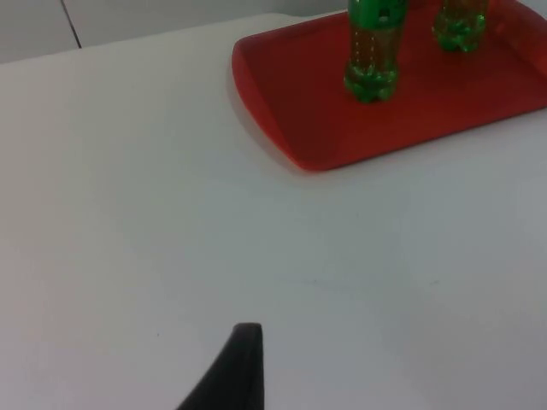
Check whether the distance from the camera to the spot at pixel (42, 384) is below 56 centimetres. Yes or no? yes
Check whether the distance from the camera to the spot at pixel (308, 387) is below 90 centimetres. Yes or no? yes
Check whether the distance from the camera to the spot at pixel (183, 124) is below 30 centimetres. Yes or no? no
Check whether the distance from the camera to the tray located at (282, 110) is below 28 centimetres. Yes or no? no
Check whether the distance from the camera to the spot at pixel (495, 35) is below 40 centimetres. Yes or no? no
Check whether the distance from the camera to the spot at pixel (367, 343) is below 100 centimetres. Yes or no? yes
